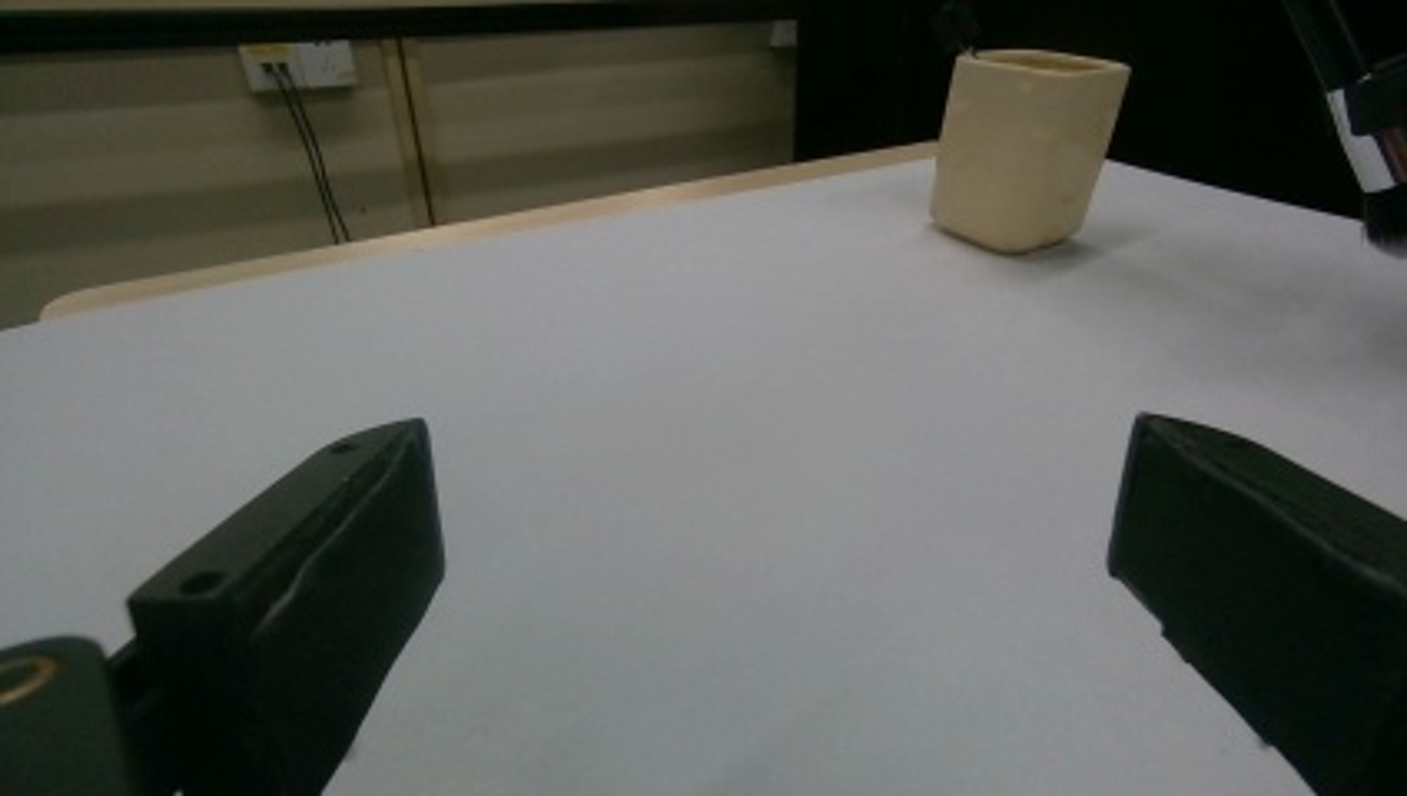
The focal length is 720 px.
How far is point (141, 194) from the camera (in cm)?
119.4
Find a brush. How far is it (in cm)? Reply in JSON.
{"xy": [1365, 91], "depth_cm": 30.4}
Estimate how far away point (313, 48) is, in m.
1.23
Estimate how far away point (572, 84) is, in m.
1.55
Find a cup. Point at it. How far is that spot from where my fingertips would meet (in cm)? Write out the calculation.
Where the fingertips would meet: at (765, 446), depth ≈ 11.4 cm
Cup: at (1033, 101), depth ≈ 40.5 cm
Forward = object depth − fingertip depth = 40.5 − 11.4 = 29.1 cm
Right of the fingertips ≈ 17.6 cm
Down from the fingertips ≈ -17.6 cm
Straight-line distance = √(forward² + right² + down²) = √(29.1² + 17.6² + (-17.6)²) = 38.3 cm
